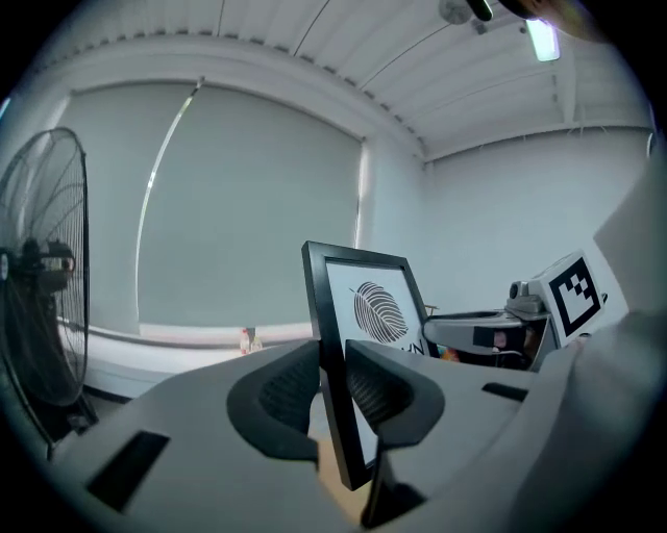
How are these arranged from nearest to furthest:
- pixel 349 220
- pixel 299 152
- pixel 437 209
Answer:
pixel 299 152 < pixel 349 220 < pixel 437 209

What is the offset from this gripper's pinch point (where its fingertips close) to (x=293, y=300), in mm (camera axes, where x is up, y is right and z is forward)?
(-284, -397, 1293)

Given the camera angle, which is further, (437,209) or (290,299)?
(437,209)

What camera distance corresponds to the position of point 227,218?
41.16 inches

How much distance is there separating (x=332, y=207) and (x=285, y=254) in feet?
2.272

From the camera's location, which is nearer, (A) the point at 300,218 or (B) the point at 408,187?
(A) the point at 300,218

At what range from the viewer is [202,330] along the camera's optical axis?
1070 millimetres

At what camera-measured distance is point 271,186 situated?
1.210 m

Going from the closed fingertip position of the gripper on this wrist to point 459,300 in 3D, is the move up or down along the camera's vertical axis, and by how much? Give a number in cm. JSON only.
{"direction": "down", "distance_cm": 45.4}

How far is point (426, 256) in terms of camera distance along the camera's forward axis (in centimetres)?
227.0

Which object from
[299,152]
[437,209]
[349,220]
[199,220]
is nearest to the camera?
[199,220]

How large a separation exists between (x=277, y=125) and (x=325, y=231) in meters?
1.161

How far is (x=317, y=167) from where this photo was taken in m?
1.428

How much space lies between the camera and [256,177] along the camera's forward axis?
1133mm

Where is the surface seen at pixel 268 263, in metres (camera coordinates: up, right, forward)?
(0.001, -0.562, 1.256)

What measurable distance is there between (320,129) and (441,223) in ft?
6.694

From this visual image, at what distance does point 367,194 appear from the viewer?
5.385ft

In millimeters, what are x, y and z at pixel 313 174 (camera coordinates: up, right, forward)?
(883, -218, 1410)

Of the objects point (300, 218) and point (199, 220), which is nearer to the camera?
point (199, 220)

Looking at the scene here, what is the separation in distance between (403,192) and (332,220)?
108.2 cm

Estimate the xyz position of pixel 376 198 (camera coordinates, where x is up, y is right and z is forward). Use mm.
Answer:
(709, 444, 1586)

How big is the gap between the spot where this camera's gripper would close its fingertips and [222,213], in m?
1.335

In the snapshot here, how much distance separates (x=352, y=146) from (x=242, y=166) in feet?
4.283

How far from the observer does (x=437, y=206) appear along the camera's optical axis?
207.6 cm

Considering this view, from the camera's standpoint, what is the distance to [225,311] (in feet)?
3.526

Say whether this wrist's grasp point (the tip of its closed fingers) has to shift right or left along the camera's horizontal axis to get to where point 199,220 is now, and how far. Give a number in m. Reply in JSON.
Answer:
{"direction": "left", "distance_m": 1.015}

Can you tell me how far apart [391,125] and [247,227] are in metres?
2.092
